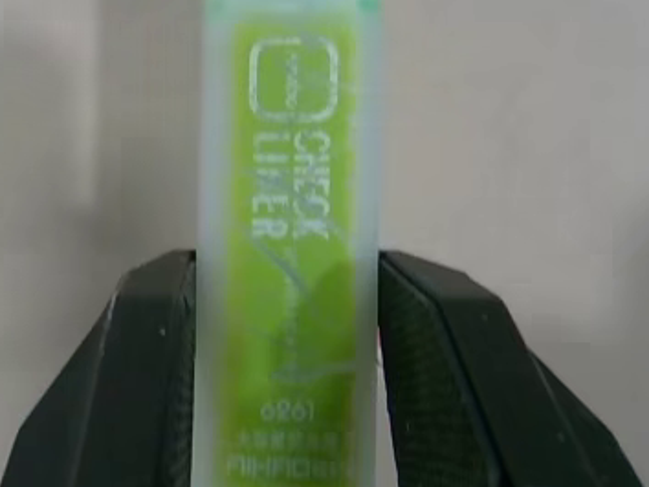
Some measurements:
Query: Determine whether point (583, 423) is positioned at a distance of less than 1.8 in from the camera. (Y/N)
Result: N
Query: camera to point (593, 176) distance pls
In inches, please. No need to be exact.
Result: 6 in.
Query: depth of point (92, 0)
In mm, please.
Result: It's about 155 mm away.
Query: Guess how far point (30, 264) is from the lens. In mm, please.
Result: Close to 144 mm.
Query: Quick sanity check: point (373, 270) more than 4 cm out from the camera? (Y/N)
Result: Y
